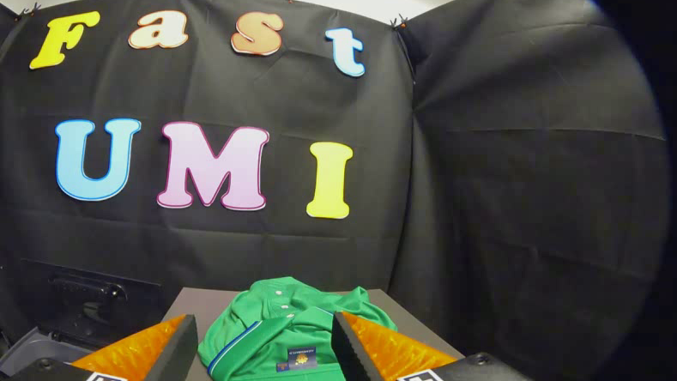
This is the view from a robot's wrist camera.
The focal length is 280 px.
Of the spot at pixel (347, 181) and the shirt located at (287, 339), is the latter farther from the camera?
No.
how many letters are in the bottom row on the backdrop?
three
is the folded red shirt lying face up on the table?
the shirt is green, not red
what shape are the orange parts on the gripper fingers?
roughly triangular
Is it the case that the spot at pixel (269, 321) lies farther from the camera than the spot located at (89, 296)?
No.
